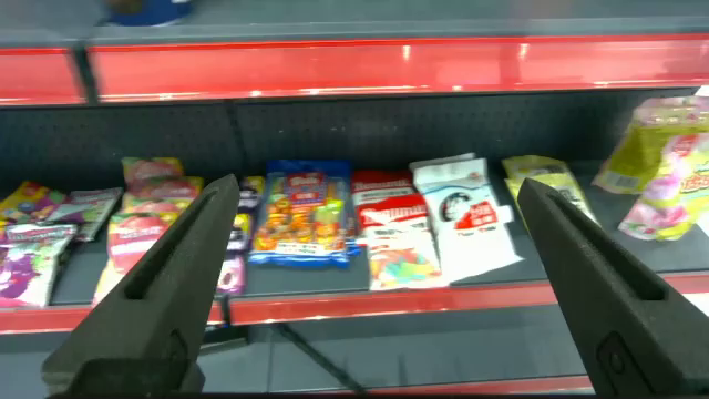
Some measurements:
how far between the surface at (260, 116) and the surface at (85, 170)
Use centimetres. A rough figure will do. approx 37 cm
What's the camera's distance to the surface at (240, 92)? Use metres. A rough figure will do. That's 0.28 m.
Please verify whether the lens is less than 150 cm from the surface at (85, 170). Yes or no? yes
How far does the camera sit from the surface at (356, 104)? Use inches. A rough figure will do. Somewhere near 25 in.
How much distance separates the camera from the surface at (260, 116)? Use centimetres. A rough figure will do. 65 cm, roughly.
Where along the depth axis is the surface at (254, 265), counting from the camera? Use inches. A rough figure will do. 24 in or so.
